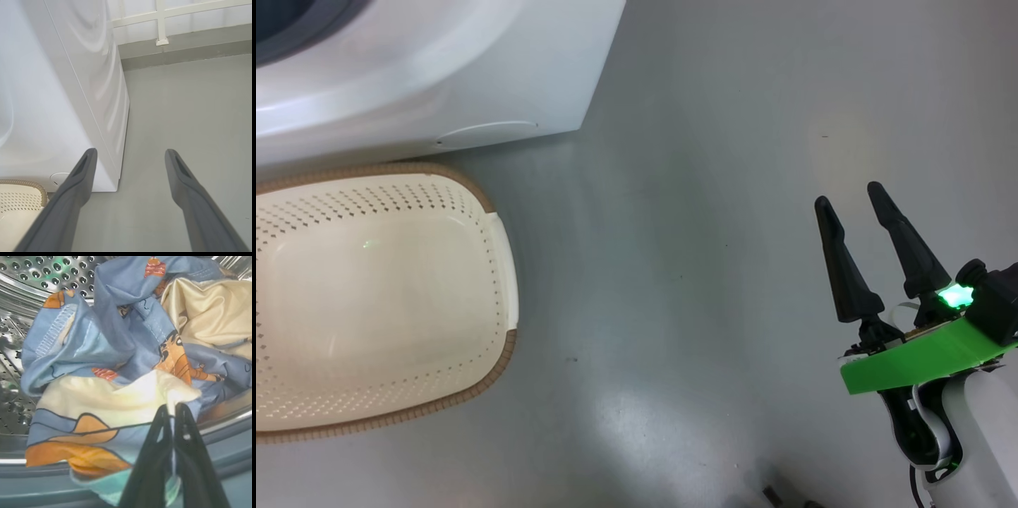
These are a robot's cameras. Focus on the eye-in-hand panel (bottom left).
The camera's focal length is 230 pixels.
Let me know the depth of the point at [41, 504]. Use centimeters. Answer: approx. 15.6 centimeters
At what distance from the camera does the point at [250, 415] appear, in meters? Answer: approx. 0.140 meters
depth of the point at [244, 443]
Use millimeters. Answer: approx. 134 millimeters
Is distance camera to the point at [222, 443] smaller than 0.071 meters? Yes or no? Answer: no
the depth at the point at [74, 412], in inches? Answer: approx. 5.9 inches
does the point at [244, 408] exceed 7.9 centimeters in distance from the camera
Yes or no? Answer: yes
